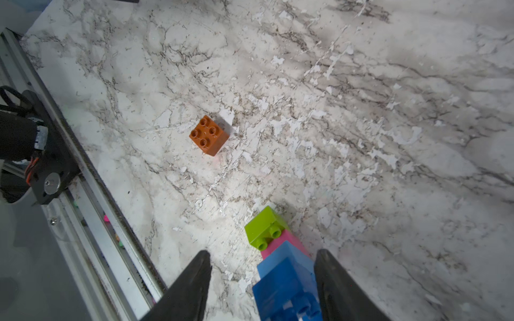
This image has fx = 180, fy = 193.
* **breadth of the orange brick seen at [209, 135]:** 37 millimeters
* **lens-to-blue brick seen at [286, 281] distance:** 110 millimeters
* **dist the orange brick seen at [209, 135] to the green brick seen at [265, 222]:** 109 millimeters
